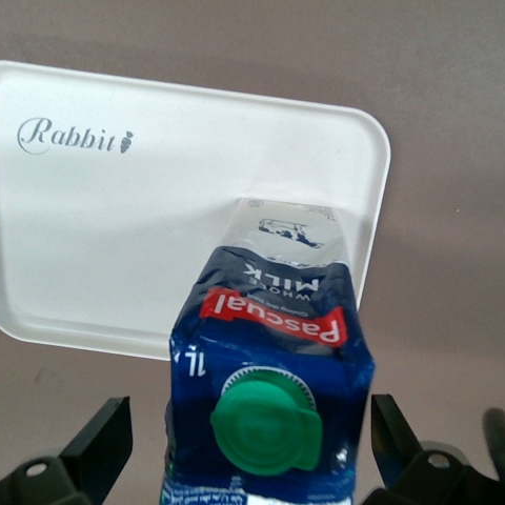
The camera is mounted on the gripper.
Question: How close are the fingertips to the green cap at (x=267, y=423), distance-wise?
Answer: Approximately 0.038 m.

